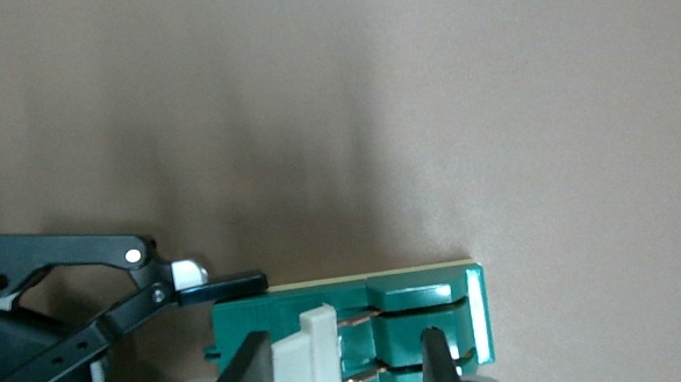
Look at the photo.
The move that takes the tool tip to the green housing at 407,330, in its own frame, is 2.3 cm right, 0.7 cm up and 1.0 cm forward.
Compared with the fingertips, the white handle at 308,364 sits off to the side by 1.3 cm left.
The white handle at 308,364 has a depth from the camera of 15.9 cm.
